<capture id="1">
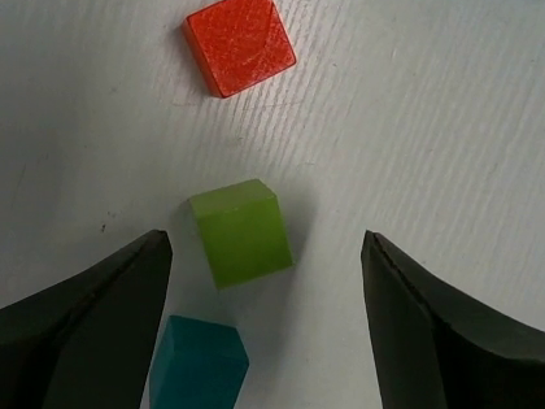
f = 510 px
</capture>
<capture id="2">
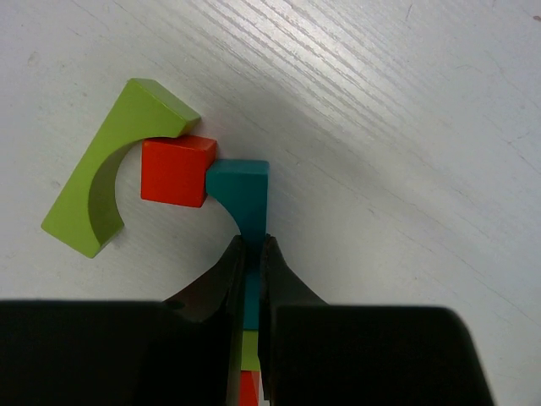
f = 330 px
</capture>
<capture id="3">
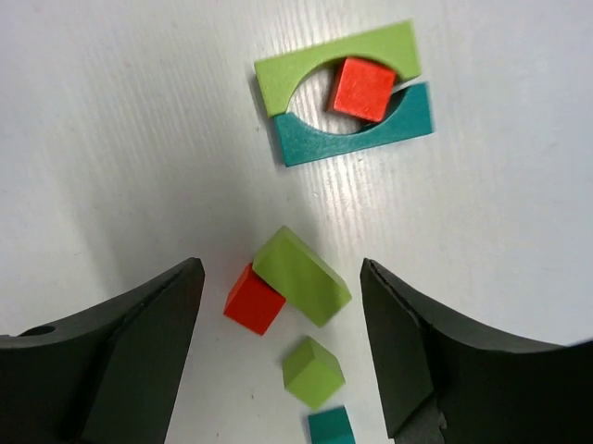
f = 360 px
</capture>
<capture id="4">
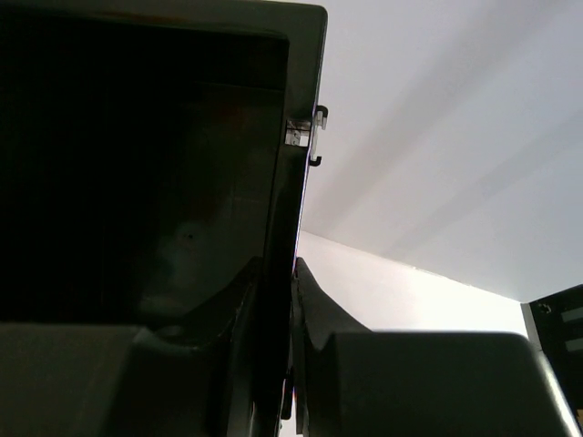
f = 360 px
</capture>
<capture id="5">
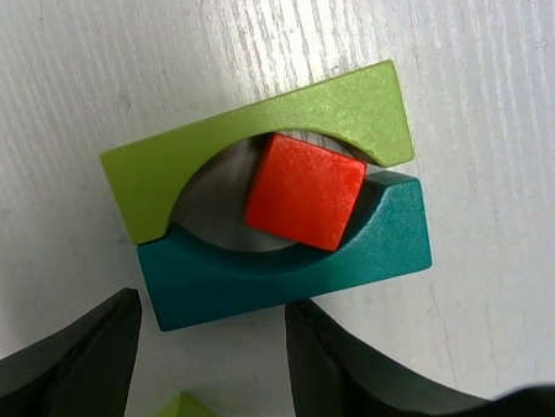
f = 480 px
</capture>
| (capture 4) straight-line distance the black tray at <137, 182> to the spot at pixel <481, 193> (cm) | 52.2 |
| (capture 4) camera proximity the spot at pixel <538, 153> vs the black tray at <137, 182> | black tray at <137, 182> |
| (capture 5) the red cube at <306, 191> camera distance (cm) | 12.4 |
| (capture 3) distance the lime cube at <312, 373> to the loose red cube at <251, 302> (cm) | 5.4 |
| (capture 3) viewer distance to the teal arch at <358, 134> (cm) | 17.4 |
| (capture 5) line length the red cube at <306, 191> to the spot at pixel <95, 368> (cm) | 6.5 |
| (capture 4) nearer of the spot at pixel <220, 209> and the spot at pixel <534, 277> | spot at pixel <220, 209> |
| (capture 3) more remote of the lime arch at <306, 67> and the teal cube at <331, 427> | teal cube |
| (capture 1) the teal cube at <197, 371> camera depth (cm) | 16.0 |
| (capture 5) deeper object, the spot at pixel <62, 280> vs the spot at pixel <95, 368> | spot at pixel <62, 280> |
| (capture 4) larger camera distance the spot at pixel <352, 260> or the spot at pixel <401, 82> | spot at pixel <352, 260> |
